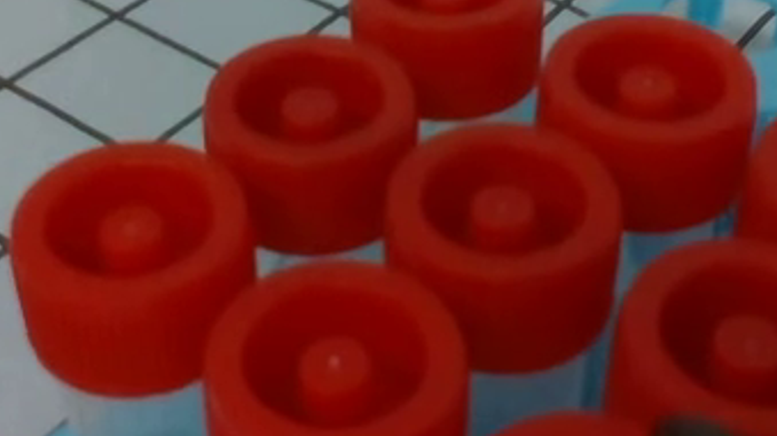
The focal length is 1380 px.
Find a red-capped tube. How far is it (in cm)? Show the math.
Position in the image: (654, 90)
Edge pixels: (539, 122), (752, 122)
Size in the image = 752 − 539 = 213 px
Real size ≈ 2.5 cm
Distance = focal length × real size ÷ size in the image = 1380 × 2.5 ÷ 213 = 16.2 cm
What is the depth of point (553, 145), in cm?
16.1
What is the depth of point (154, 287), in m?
0.145
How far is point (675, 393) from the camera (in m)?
0.133
